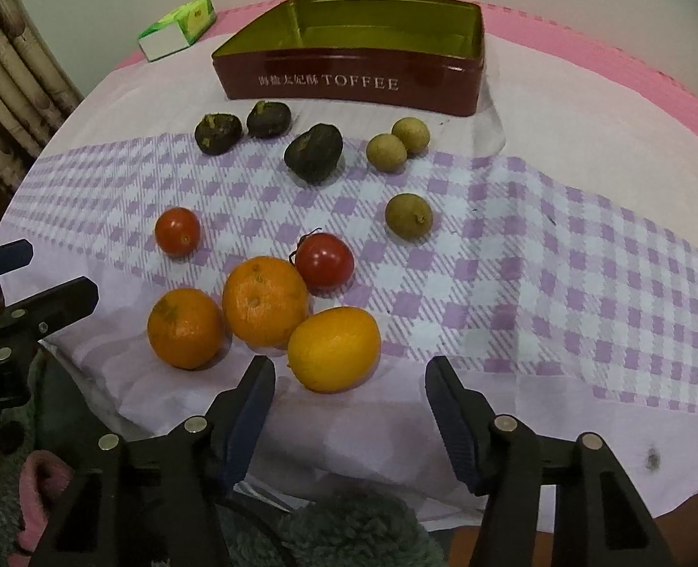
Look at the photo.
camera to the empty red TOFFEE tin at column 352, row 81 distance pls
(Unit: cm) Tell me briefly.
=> The empty red TOFFEE tin at column 352, row 81 sits about 20.5 cm away.
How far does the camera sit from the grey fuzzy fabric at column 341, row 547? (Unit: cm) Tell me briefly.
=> Its depth is about 9.6 cm.
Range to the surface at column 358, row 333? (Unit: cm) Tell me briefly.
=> 12.3 cm.
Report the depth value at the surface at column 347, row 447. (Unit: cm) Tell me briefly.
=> 10.1 cm or so.
